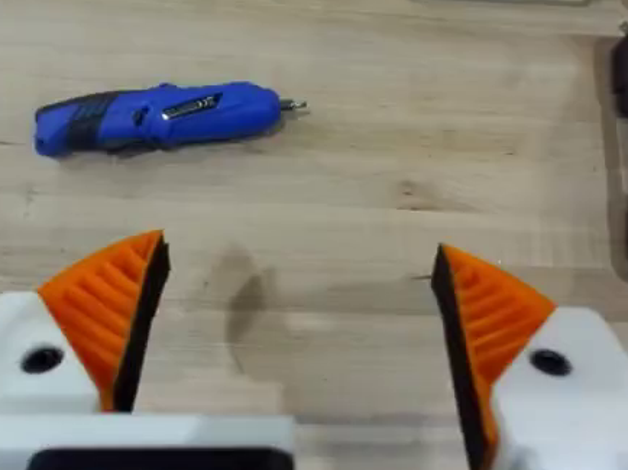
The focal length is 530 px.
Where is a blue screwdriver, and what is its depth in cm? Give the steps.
Position in the image: (167, 116)
Edges: (36, 126), (305, 105)
Apparent span = √((305 - 36)² + (126 - 105)²) = 270 px
Physical span ≈ 22.9 cm
Depth = focal length · physical span / apparent span = 530 · 22.9 / 270 = 45.0 cm
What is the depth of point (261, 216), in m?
0.465
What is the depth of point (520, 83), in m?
0.508
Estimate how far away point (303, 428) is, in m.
0.428
